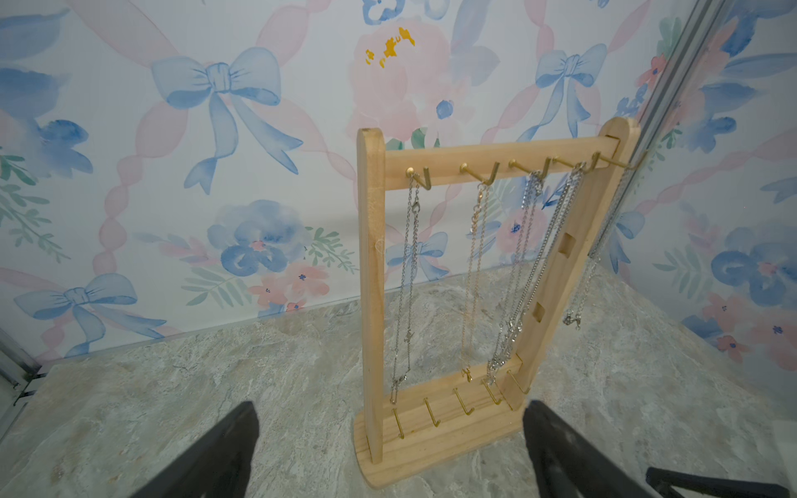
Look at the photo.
The distance separating the jewelry display stand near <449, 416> from the fingertips is 34.8 centimetres.
Counting only the direction the gripper points, the gold hook near <411, 173> is ahead of the jaw tips by 12.1 centimetres.
From the hand's current position, the gold hook near <411, 173> is to the right.
Judging by the wrist camera, the tool tip reaches alignment with the gold hook near <411, 173> by moving up.
